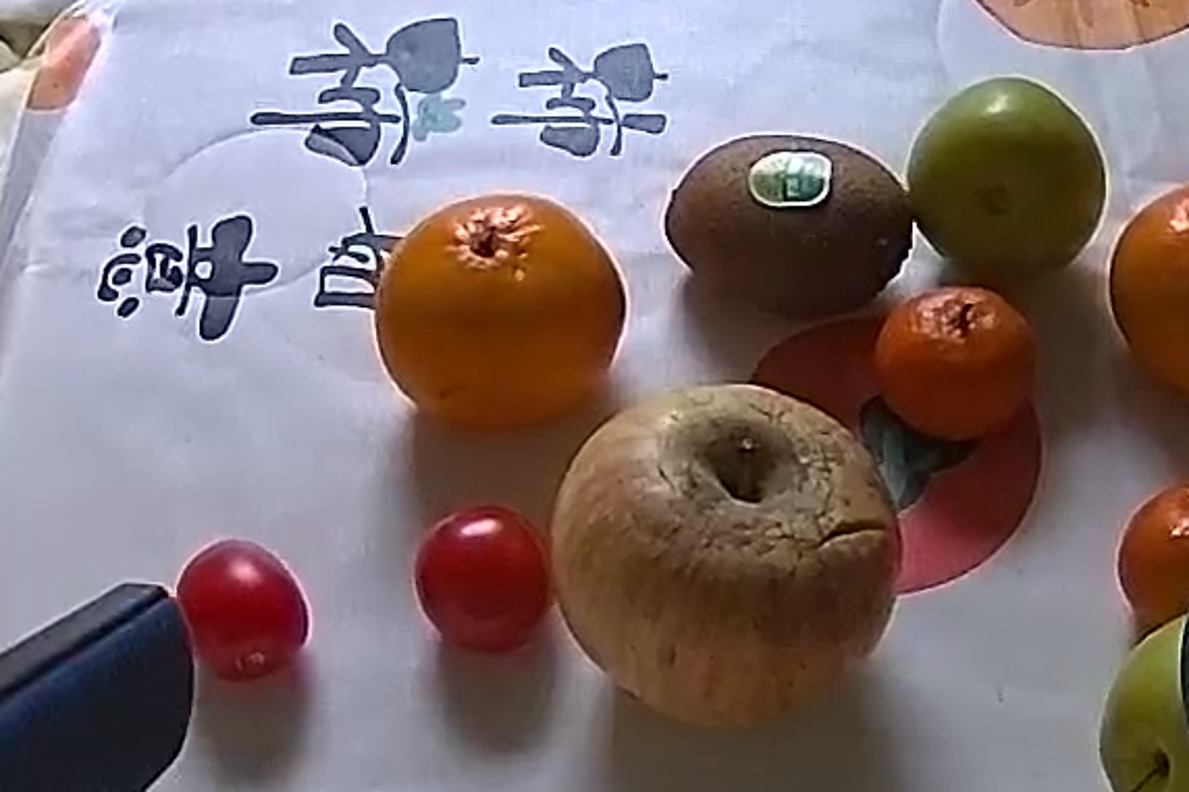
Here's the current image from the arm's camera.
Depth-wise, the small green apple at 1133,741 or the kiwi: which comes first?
the small green apple
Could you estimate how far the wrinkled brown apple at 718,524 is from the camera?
That's 0.298 m.
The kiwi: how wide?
I'd put it at 0.062 m.
